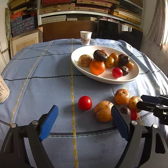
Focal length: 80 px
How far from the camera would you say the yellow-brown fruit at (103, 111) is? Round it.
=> 0.14 meters
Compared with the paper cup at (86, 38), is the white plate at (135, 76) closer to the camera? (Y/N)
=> Y
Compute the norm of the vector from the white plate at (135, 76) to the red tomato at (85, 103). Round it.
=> 0.19 meters
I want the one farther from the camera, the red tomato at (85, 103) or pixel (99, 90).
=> pixel (99, 90)
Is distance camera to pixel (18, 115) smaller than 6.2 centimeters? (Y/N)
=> N
